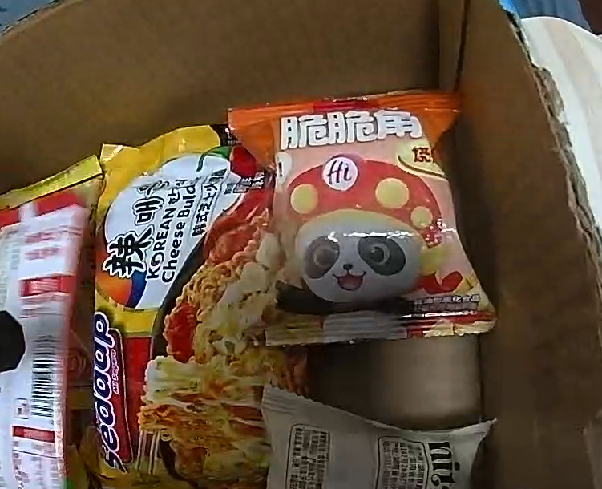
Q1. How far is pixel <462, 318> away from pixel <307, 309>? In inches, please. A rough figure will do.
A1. 2 inches.

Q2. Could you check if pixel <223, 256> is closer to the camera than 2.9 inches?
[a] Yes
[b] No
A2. b

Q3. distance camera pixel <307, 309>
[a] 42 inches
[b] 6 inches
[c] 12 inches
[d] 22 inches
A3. b

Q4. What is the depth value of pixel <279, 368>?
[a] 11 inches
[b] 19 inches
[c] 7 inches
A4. c

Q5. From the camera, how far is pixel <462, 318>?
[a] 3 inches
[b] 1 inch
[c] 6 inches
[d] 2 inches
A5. c

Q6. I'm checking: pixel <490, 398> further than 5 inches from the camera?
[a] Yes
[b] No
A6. a

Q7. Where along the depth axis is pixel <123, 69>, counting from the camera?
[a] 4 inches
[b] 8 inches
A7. b

